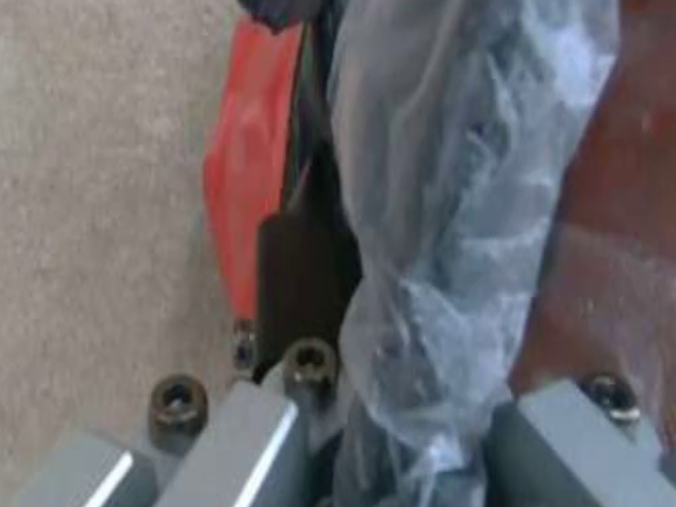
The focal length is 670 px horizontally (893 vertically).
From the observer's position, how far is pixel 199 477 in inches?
3.18

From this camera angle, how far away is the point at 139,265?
1.183ft

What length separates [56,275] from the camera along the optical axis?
0.345 metres

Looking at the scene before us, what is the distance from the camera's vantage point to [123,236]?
356mm

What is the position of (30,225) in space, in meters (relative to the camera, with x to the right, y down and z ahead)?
(-0.163, -0.011, 0.338)

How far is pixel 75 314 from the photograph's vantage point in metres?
0.351

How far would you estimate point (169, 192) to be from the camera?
363mm

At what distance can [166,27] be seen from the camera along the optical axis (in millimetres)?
355

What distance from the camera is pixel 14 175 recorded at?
1.093 feet

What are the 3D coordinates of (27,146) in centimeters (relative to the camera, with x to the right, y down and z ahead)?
(-16.4, -4.3, 33.4)

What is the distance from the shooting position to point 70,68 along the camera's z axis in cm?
33.8

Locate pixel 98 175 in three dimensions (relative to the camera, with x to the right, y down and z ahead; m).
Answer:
(-0.130, -0.032, 0.348)
